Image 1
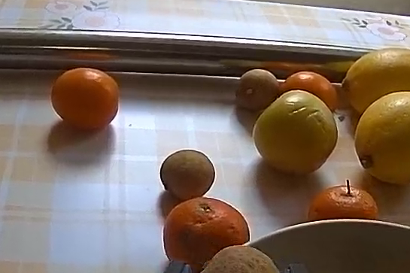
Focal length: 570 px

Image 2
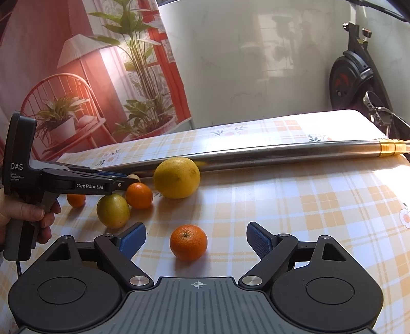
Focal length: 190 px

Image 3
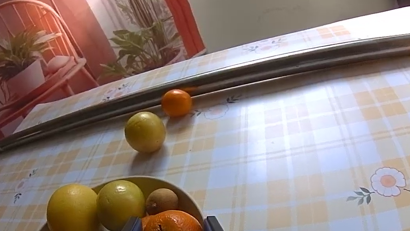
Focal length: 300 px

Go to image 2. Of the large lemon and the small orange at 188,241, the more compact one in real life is the small orange.
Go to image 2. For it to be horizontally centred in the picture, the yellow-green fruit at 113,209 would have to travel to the right.
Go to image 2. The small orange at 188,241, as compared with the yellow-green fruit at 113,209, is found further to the right in the image.
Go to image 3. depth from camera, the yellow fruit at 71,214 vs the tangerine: closer
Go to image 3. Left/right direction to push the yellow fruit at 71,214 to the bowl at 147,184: right.
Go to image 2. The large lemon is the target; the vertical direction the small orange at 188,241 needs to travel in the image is up.
